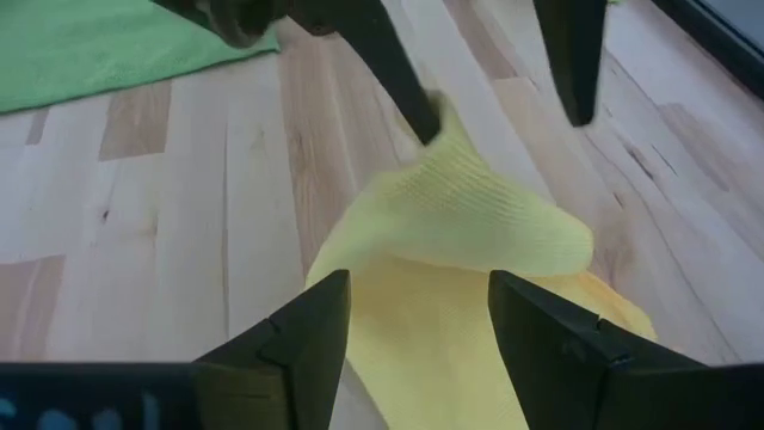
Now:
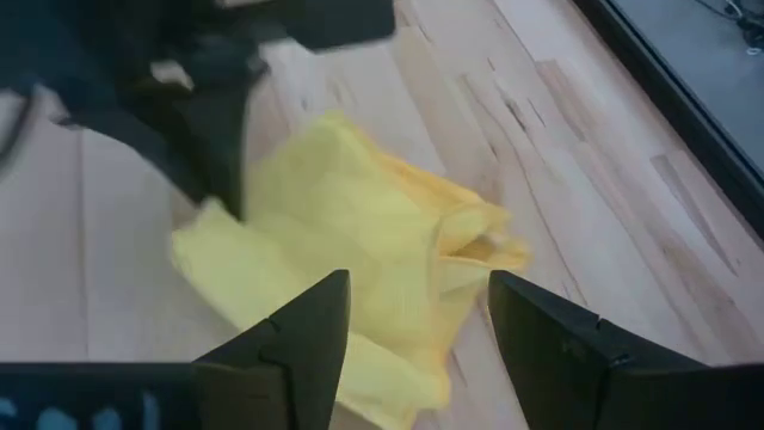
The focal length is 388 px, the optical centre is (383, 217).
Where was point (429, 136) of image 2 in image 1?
[547, 185]
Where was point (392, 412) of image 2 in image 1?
out of view
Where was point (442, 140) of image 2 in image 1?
[561, 189]
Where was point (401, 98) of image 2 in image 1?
[515, 147]
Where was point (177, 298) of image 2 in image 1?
hidden
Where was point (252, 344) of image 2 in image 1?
on the gripper
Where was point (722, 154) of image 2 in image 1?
out of view
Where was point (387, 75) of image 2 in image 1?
[499, 125]
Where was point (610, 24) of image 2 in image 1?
[745, 61]
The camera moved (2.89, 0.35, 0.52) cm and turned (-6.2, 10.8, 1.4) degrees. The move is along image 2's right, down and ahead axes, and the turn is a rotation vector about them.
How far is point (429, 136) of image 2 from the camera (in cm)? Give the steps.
Match in image 1: (547, 185)
Lens distortion: small
Corrected for the turn = (547, 185) rotated by (6.2, -10.8, -1.4) degrees = (467, 142)
Parallax in x = 467 - 429 = 38 px
Pixels from centre = 467 - 383 = 84 px
Depth = (focal length * move right - pixels from centre * move ahead) / parallax = (388 * 2.89 - 84 * 0.52) / 38 = (1121.32 - 43.68) / 38 = 1077.64 / 38 = 28.4 cm
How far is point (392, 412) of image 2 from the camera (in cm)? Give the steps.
Match in image 1: out of view, so can't triangulate
Depth by eye: about 16.9 cm
